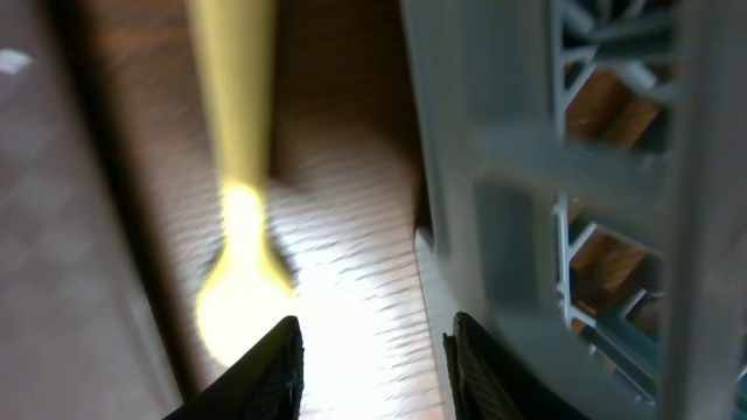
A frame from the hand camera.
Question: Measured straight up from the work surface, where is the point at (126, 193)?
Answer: 0 millimeters

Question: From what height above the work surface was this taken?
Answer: 128 millimeters

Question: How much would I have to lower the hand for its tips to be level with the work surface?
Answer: 50 millimeters

